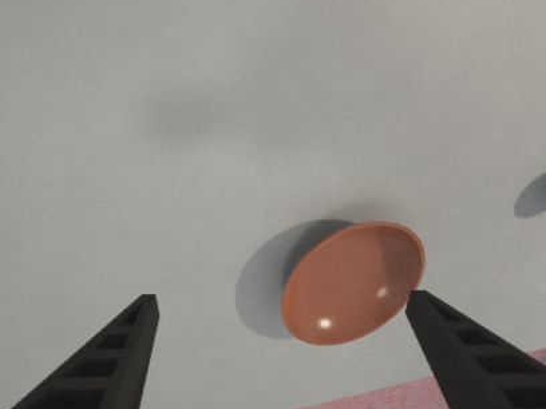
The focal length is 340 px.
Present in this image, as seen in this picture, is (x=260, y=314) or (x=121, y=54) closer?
(x=121, y=54)

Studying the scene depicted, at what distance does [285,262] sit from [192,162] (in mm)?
106

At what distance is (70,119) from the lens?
6.24 inches

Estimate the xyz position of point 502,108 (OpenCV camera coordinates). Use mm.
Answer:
(154, -65, 254)

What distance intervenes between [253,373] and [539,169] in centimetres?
28.8

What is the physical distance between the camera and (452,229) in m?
0.298

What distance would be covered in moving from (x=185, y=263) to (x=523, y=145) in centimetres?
26.3

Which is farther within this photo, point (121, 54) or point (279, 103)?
point (279, 103)

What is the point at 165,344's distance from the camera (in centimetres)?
25.1

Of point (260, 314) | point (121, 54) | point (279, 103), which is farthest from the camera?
point (260, 314)

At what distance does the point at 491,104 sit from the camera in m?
0.249

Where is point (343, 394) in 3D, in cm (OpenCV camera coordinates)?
(6.9, 19.7, 36.9)

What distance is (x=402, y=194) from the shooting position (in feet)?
0.854

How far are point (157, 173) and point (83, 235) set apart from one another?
58 mm

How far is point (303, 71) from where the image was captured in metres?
0.190

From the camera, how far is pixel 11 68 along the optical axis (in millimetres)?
140

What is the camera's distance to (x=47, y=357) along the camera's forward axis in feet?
0.722
